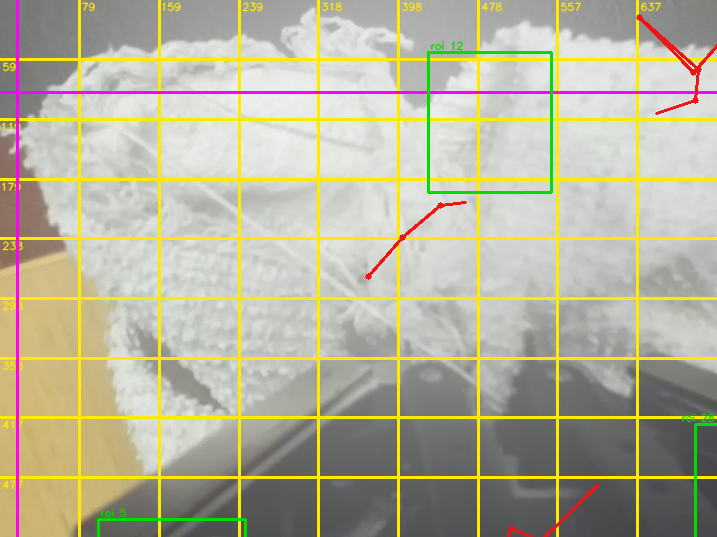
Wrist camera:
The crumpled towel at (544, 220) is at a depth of 5.5 inches.
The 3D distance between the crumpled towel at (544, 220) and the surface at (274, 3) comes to 34.3 inches.
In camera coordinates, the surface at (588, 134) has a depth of 5.4 inches.
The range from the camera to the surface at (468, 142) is 6.1 inches.
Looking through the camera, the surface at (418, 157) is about 5.7 inches away.
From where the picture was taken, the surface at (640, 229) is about 5.2 inches away.
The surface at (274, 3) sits 36.0 inches from the camera.
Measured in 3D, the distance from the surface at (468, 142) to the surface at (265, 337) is 2.6 inches.
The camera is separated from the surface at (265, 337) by 5.8 inches.
